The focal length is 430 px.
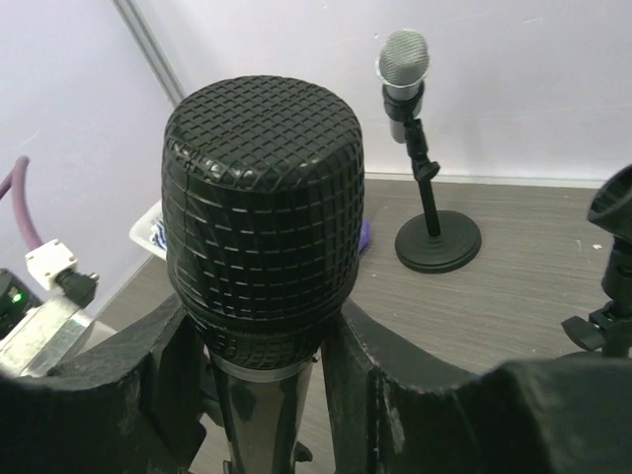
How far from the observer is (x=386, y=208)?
69.9 centimetres

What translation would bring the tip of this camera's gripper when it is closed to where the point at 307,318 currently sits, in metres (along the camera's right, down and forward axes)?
(0.017, -0.005, -0.068)

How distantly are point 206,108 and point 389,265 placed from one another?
21.90 inches

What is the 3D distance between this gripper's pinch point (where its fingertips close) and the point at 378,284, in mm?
457

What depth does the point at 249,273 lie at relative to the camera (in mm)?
70

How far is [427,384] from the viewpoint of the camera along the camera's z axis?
67 millimetres

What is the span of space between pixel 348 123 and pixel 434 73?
61.7 centimetres

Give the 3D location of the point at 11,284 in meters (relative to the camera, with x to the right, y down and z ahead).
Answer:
(-0.184, 0.029, 0.238)

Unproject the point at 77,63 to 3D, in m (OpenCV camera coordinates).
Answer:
(-0.436, -0.318, 0.740)

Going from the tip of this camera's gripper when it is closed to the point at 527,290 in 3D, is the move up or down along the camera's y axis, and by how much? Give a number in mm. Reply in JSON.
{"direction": "down", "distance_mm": 42}

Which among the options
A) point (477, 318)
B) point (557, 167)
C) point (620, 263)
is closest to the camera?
point (620, 263)

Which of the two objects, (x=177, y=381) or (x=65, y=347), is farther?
(x=65, y=347)

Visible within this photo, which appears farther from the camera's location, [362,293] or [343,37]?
[343,37]

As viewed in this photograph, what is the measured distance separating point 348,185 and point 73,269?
19.7 cm

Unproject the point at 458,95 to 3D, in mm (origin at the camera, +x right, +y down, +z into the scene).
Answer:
(202, -203, 635)

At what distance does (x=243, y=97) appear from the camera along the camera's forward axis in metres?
0.072

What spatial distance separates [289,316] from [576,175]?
674 millimetres

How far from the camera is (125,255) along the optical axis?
0.878 meters

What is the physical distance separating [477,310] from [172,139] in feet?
1.660

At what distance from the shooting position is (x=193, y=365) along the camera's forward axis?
0.120 meters

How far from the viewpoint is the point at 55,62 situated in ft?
2.321

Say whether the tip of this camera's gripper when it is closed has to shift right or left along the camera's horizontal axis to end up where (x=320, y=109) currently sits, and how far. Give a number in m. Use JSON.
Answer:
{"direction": "right", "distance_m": 0.019}

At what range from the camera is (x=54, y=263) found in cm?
20.5

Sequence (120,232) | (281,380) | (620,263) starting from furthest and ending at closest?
(120,232), (620,263), (281,380)

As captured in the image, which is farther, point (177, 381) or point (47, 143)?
point (47, 143)

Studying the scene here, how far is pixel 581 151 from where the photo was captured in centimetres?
61.1
